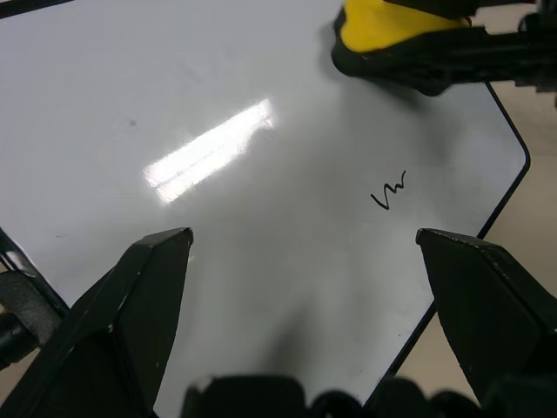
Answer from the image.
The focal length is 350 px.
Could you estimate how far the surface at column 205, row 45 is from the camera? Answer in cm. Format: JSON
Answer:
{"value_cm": 14.7}
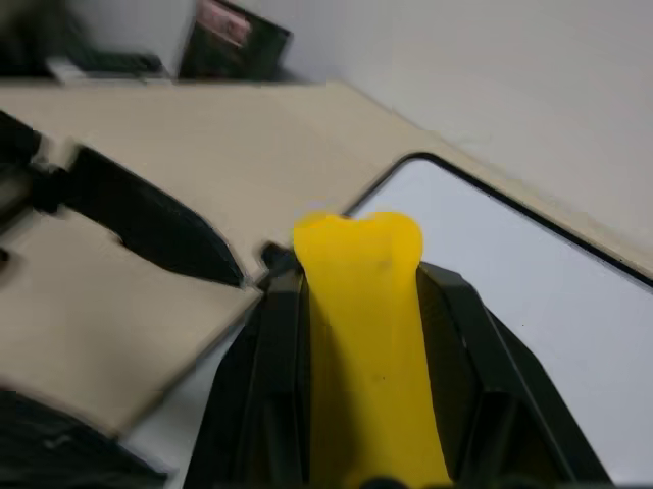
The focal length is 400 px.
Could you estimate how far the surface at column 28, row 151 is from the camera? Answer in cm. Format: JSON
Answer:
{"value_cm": 13.3}
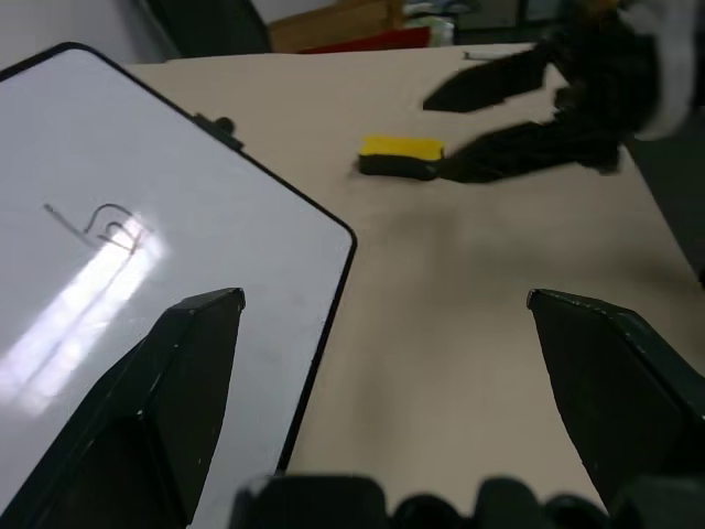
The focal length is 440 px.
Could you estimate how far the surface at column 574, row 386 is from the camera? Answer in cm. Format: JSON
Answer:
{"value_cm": 8.3}
